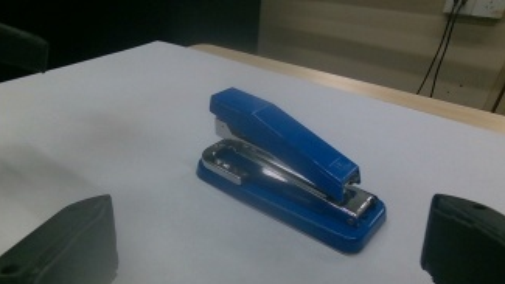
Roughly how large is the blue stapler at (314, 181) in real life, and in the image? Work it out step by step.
Actual size ≈ 12.8 cm
Endpoints: (218, 133), (384, 217)
Apparent size = √((384 − 218)² + (217 − 133)²) = 186 px
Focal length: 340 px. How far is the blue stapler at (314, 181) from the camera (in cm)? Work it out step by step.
Depth = focal length × actual size ÷ apparent size = 340 × 12.8 ÷ 186 = 23.4 cm
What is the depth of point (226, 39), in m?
1.149
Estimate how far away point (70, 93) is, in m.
0.394
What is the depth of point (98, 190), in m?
0.246
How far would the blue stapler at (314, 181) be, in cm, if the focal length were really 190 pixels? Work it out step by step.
Depth = focal length × actual size ÷ apparent size = 190 × 12.8 ÷ 186 = 13.1 cm
